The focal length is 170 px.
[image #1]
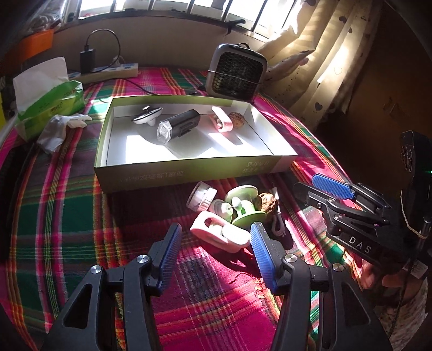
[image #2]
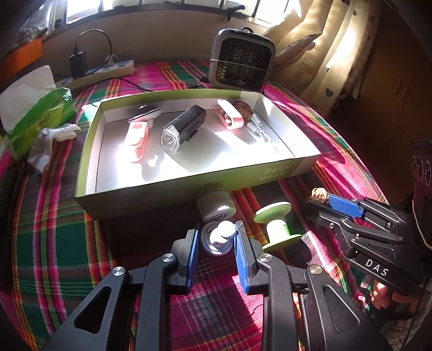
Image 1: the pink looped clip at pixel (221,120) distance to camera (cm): 24
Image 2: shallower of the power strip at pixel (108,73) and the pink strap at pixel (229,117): pink strap
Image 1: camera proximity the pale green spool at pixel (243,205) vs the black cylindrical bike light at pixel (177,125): pale green spool
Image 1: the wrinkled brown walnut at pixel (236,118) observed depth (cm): 26
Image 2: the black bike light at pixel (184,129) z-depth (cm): 16
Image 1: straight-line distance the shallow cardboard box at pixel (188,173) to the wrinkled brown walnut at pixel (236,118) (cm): 15
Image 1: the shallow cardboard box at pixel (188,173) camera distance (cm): 16
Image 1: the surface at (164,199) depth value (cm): 16
